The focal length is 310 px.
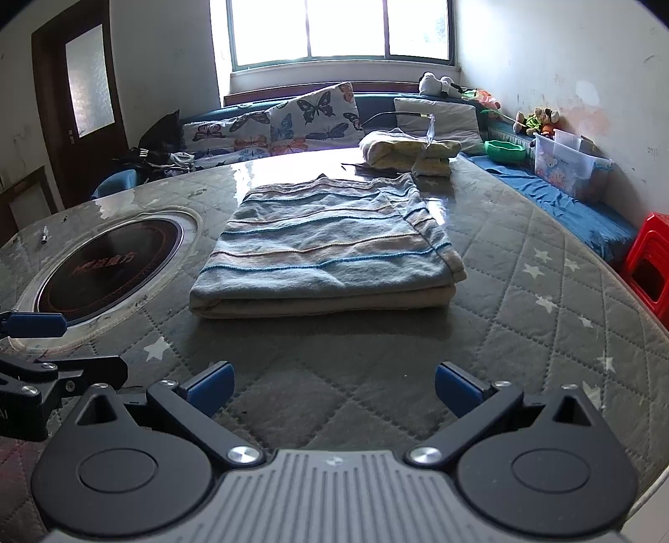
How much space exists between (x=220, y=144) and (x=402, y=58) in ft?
5.854

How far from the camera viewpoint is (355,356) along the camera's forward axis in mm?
193

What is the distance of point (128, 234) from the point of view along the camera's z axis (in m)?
0.380

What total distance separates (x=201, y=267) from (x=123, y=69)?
229.3cm

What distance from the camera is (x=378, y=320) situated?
21.6 cm

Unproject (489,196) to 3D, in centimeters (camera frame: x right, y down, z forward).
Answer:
(22.0, -13.3, 38.7)

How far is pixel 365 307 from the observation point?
0.212 meters

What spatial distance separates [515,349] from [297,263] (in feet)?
0.561

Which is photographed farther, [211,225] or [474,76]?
[474,76]

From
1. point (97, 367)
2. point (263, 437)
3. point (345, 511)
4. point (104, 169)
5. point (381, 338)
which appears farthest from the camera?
point (104, 169)

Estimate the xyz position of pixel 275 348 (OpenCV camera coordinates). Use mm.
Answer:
(-37, 37, 201)

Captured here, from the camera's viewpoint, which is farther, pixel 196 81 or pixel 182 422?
pixel 196 81

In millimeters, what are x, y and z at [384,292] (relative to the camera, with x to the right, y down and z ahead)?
(34, 0, 206)

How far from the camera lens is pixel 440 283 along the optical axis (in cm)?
20.1

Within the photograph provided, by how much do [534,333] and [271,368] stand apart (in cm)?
18.4

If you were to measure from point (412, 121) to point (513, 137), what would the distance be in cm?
65.5

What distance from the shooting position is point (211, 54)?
4.879 ft

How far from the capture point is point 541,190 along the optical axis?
1.174 m

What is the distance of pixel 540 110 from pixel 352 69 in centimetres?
151.7

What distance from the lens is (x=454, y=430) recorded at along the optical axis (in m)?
0.064

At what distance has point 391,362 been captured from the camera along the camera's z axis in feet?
0.612

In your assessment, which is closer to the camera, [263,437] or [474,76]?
[263,437]

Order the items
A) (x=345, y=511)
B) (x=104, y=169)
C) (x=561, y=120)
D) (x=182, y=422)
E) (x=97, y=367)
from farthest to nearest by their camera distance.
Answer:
(x=104, y=169) → (x=561, y=120) → (x=97, y=367) → (x=182, y=422) → (x=345, y=511)
